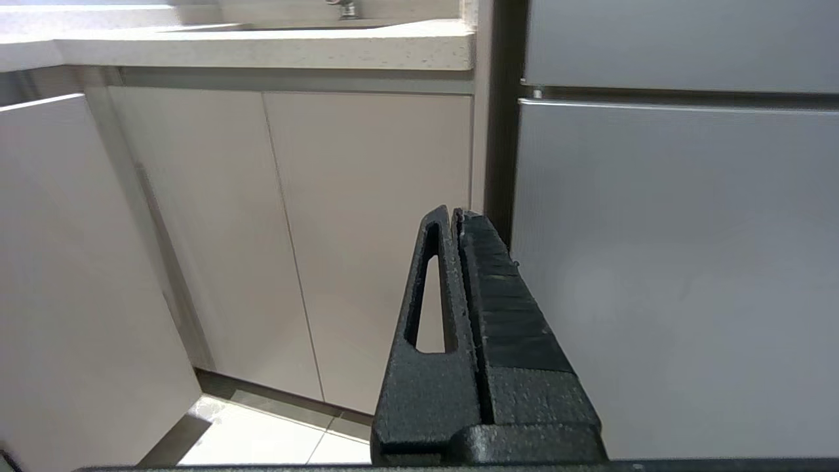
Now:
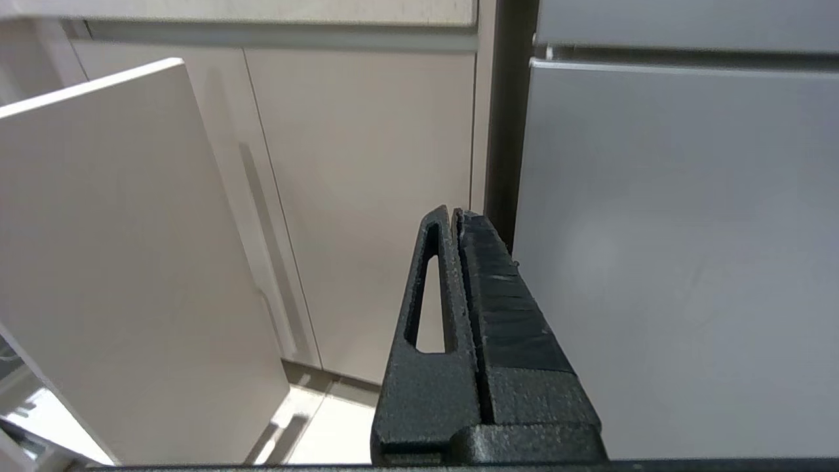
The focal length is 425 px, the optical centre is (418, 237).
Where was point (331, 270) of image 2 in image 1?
[336, 300]
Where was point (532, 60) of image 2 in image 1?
[521, 99]
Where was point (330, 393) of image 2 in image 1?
[330, 428]
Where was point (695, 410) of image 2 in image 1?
[692, 437]
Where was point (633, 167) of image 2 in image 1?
[616, 195]
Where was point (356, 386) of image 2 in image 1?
[356, 421]
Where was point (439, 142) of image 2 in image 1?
[440, 176]
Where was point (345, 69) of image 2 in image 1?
[354, 110]
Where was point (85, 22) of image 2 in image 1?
[120, 69]
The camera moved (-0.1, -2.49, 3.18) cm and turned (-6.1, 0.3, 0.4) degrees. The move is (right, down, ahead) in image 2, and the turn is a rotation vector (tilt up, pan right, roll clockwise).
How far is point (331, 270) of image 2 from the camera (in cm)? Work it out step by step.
In image 1: (336, 300)
Lens distortion: small
Corrected for the turn = (336, 300) rotated by (6.1, -0.3, -0.4) degrees = (335, 255)
Shift in y = 255 - 270 = -15 px
Pixels from centre = 255 - 237 = 18 px
Depth = (focal length · move down - pixels from centre · move ahead) / shift = (425 · (-2.49) - 18 · 3.18) / (-15) = (-1058.25 - 57.24) / (-15) = -1115.49 / (-15) = 74.4 cm
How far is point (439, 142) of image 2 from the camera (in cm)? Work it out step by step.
In image 1: (440, 176)
Lens distortion: small
Corrected for the turn = (440, 176) rotated by (6.1, -0.3, -0.4) degrees = (438, 129)
Shift in y = 129 - 142 = -13 px
Pixels from centre = 129 - 237 = -108 px
Depth = (focal length · move down - pixels from centre · move ahead) / shift = (425 · (-2.49) - (-108) · 3.18) / (-13) = (-1058.25 - (-343.44)) / (-13) = -714.81 / (-13) = 55.0 cm
